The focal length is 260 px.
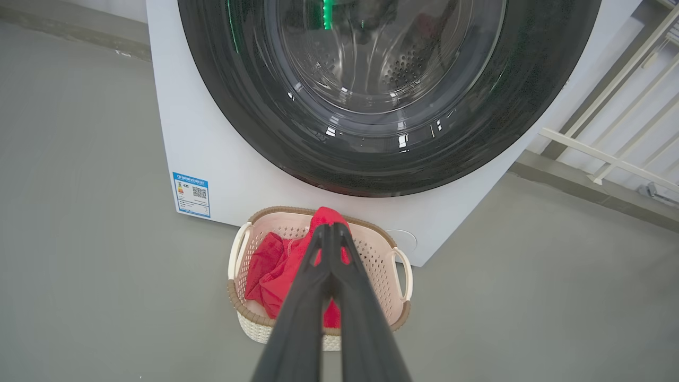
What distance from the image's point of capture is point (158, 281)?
1.482 ft

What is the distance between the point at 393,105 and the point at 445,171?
131 millimetres

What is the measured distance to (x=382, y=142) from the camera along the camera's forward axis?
0.410 meters

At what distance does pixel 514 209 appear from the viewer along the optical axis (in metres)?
1.015

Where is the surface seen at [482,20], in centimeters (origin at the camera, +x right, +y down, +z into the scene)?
(17.4, -19.5, 30.5)

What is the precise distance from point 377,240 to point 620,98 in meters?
1.415

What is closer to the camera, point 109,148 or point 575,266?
point 109,148

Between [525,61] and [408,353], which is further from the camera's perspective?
[408,353]

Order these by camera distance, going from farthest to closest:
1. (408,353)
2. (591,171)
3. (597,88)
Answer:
(591,171) → (597,88) → (408,353)

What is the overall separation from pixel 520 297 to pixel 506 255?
0.145 m

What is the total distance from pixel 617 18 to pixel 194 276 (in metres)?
0.744

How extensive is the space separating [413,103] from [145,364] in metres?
0.547

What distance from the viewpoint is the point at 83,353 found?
0.346 metres

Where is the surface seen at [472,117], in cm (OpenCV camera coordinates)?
(18.8, -9.1, 36.0)

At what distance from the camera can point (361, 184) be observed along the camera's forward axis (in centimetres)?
42.8

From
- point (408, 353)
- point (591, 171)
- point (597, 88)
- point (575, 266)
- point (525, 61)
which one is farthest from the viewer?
point (591, 171)

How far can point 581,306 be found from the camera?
70.0 cm

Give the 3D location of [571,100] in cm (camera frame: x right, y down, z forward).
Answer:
(107.5, -38.3, 115.8)

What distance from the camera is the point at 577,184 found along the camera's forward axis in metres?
1.261

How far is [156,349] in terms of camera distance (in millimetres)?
378

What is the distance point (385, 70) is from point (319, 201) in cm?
25.9

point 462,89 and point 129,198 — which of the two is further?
point 129,198

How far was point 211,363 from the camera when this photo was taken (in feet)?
1.267
